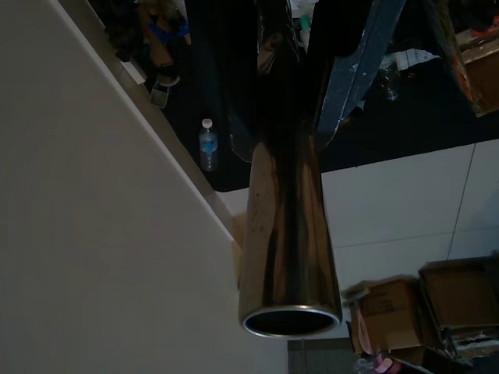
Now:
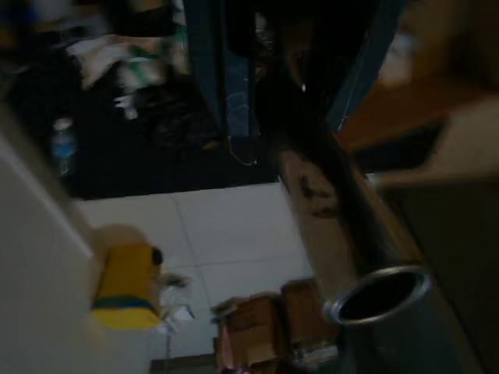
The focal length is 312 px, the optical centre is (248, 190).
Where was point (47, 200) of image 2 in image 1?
[198, 193]
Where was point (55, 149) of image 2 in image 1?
[203, 145]
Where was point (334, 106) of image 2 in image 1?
on the gripper
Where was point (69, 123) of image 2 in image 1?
[211, 123]
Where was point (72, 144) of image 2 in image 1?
[216, 140]
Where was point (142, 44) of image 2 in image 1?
hidden
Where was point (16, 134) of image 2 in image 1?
[171, 138]
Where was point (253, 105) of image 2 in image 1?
on the gripper
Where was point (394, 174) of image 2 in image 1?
out of view
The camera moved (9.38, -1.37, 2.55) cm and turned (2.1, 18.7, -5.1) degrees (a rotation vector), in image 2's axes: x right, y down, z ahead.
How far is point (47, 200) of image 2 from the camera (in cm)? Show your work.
Match in image 1: (198, 193)
Lens distortion: small
Corrected for the turn = (198, 193) rotated by (-2.1, -18.7, 5.1) degrees = (83, 196)
Disparity in x = 83 - 47 = 36 px
Pixels from centre = 83 - 248 = -165 px
Depth = (focal length * move right - pixels from centre * move ahead) / disparity = (312 * 9.38 - (-165) * 2.55) / 36 = (2926.56 - (-420.75)) / 36 = 3347.31 / 36 = 93.0 cm
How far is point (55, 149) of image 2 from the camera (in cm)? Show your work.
Match in image 1: (203, 145)
Lens distortion: small
Corrected for the turn = (203, 145) rotated by (-2.1, -18.7, 5.1) degrees = (95, 143)
Disparity in x = 95 - 55 = 40 px
Pixels from centre = 95 - 248 = -153 px
Depth = (focal length * move right - pixels from centre * move ahead) / disparity = (312 * 9.38 - (-153) * 2.55) / 40 = (2926.56 - (-390.15)) / 40 = 3316.71 / 40 = 82.9 cm
